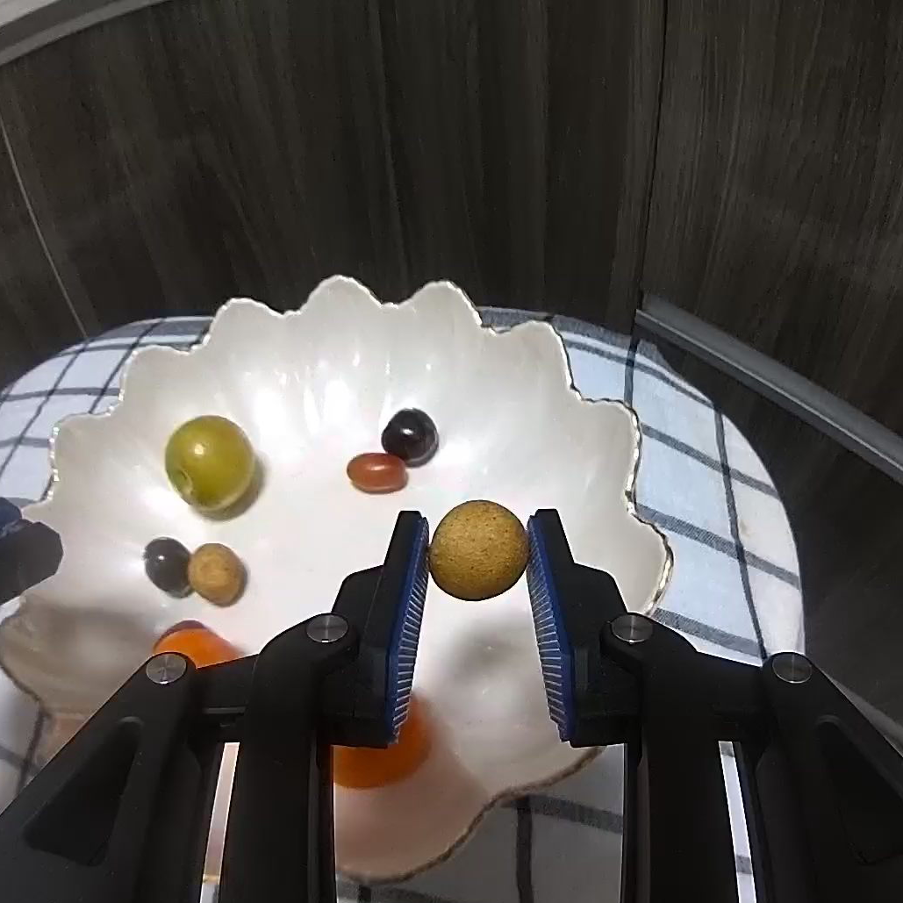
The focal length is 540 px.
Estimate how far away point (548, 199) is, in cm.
50.5
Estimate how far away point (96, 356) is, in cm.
36.6
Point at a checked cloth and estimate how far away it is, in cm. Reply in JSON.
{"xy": [695, 510], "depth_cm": 24.6}
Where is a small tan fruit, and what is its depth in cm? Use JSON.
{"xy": [480, 541], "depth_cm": 10.6}
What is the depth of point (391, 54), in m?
0.557
